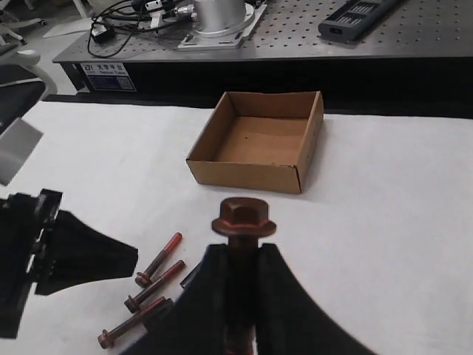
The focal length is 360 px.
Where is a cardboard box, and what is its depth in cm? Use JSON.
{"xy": [255, 141], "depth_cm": 52.1}
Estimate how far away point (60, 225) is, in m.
0.266
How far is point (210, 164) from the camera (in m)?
0.447
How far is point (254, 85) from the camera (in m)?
0.616
